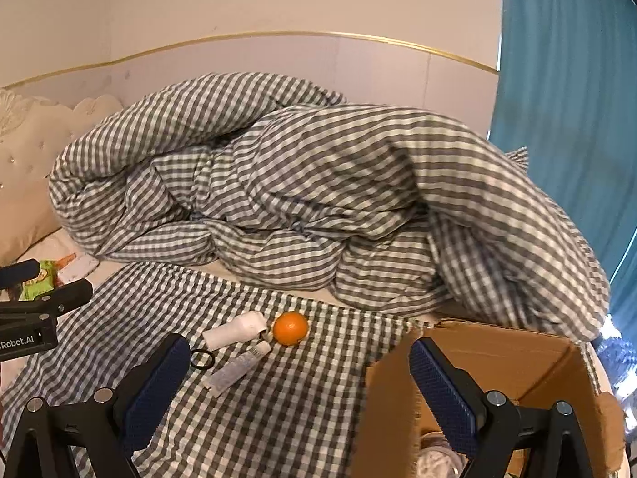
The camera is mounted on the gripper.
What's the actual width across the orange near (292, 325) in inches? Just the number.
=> 2.2
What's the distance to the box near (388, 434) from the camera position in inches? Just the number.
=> 8.3
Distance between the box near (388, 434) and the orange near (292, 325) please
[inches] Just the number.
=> 8.9
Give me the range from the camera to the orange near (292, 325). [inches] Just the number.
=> 16.1
